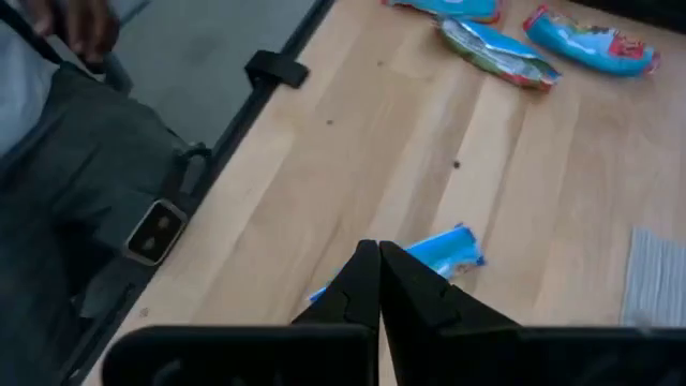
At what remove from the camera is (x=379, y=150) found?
299 mm

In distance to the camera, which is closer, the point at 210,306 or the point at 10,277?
the point at 210,306

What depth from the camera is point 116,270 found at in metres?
0.259

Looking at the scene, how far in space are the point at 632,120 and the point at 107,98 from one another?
70.6 cm

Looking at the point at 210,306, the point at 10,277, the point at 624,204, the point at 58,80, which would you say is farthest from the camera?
the point at 58,80

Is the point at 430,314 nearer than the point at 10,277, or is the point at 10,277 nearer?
the point at 430,314

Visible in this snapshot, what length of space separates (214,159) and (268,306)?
0.130m

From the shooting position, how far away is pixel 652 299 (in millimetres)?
257

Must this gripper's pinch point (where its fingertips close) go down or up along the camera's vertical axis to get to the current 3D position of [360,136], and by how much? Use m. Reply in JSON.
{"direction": "up", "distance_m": 0.069}

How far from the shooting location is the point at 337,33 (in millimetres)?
345

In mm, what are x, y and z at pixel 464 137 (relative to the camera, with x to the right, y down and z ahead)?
(105, -50, 305)

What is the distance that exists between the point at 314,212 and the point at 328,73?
139mm

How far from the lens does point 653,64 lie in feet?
1.041

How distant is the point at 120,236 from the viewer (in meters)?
0.220

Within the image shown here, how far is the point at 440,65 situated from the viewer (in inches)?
13.12

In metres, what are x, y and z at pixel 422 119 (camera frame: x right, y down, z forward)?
(0.070, -0.067, 0.311)

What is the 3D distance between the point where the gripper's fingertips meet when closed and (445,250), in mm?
151

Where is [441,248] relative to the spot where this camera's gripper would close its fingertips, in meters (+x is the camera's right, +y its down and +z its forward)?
(0.057, 0.020, 0.137)

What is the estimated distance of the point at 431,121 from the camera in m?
0.310

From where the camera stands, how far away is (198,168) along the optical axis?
28.6 cm

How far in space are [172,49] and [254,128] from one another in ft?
3.501

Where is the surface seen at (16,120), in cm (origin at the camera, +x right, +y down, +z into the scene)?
(-47.9, -10.8, 50.1)

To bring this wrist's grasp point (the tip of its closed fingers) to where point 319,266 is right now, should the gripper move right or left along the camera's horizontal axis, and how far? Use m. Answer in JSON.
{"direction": "left", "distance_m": 0.029}

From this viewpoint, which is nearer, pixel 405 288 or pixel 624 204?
pixel 405 288

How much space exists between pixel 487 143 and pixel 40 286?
1.925ft

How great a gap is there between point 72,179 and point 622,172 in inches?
26.29

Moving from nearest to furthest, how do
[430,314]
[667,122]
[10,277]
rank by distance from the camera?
[430,314] → [667,122] → [10,277]
